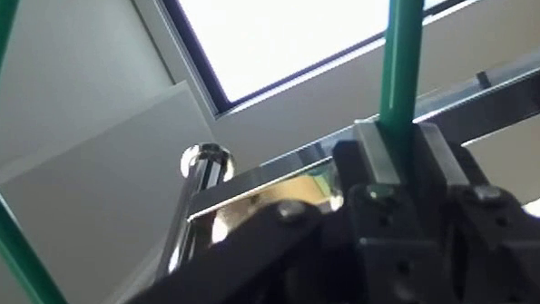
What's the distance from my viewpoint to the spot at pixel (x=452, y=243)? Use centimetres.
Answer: The depth is 13.4 centimetres.
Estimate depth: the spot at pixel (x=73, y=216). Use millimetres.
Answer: 2119 millimetres from the camera.
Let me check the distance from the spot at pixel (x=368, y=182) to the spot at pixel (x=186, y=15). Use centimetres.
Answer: Roughly 418.0 centimetres.
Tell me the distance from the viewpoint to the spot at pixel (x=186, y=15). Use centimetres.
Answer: Approximately 419.1 centimetres.
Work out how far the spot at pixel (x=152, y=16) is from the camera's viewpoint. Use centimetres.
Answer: About 401.7 centimetres from the camera.
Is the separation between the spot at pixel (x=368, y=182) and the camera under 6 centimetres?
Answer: No.
